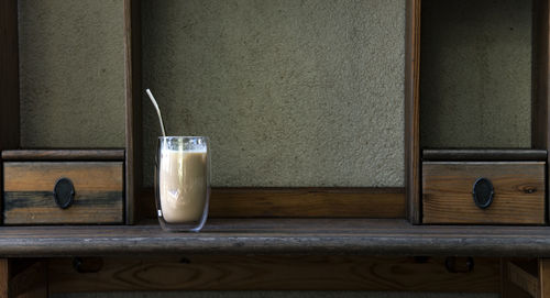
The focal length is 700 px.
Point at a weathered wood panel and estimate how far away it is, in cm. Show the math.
Location: (273, 275)
Endpoints: (48, 275), (497, 275)
Size in pixels = 497 - 48 = 449 px
Physical size ≈ 77.4 cm
Depth = focal length × physical size / size in pixels = 700 × 77.4 / 449 = 120.7 cm
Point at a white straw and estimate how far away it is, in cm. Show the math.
Location: (156, 109)
Endpoints: (149, 89), (165, 135)
Size in pixels = √((165 - 149)² + (135 - 89)²) = 49 px
Physical size ≈ 7.3 cm
Depth = focal length × physical size / size in pixels = 700 × 7.3 / 49 = 104.3 cm
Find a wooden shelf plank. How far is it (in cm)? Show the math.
Location: (484, 154)
Endpoints: (422, 154), (546, 155)
Size in pixels = √((546 - 422)² + (155 - 154)²) = 124 px
Physical size ≈ 18.8 cm
Depth = focal length × physical size / size in pixels = 700 × 18.8 / 124 = 106.1 cm
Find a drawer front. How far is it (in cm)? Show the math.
Location: (505, 198)
Endpoints: (422, 191), (543, 192)
Size in pixels = √((543 - 422)² + (192 - 191)²) = 121 px
Physical size ≈ 18.5 cm
Depth = focal length × physical size / size in pixels = 700 × 18.5 / 121 = 107.0 cm
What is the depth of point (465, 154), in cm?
107.3
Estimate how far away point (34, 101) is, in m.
1.20
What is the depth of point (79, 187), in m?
1.08
